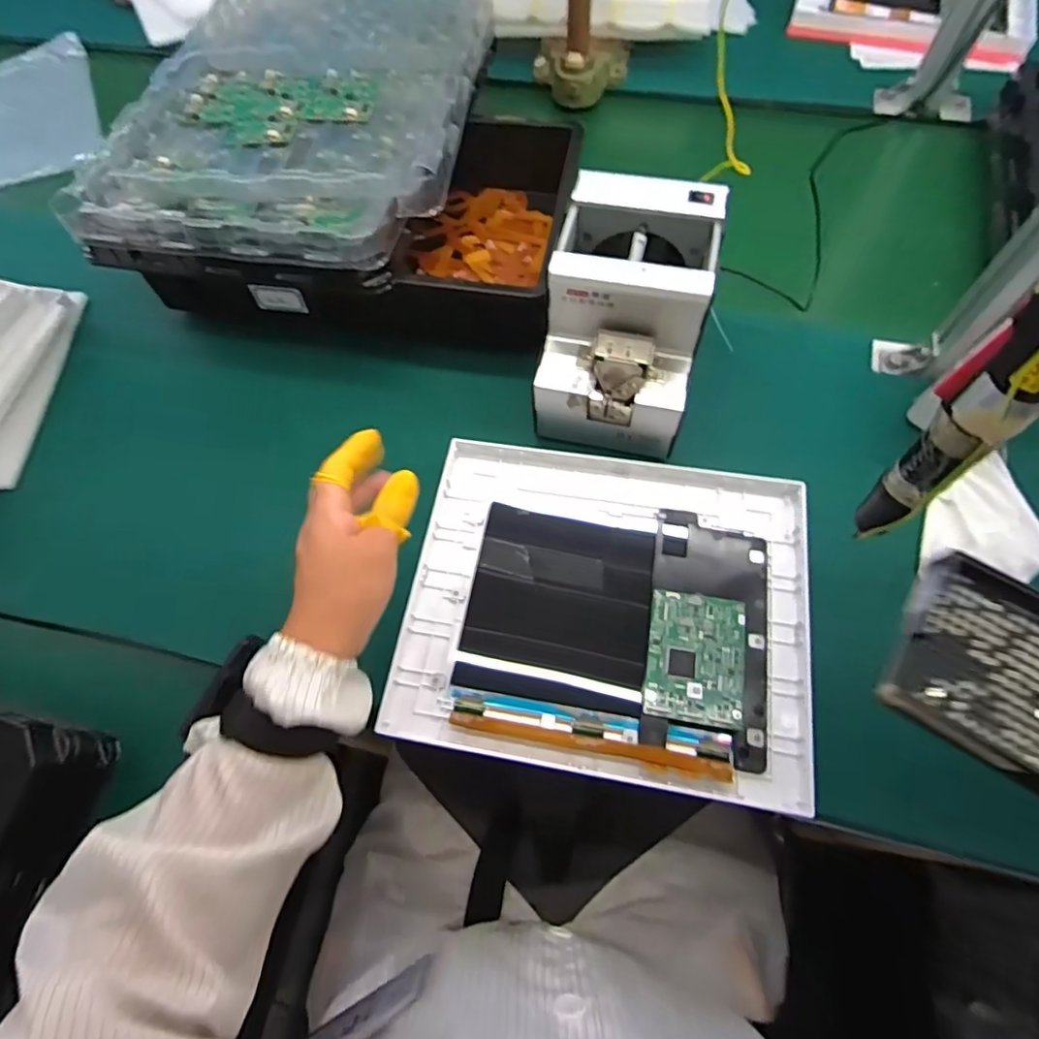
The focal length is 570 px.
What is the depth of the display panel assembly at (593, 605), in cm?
45.3
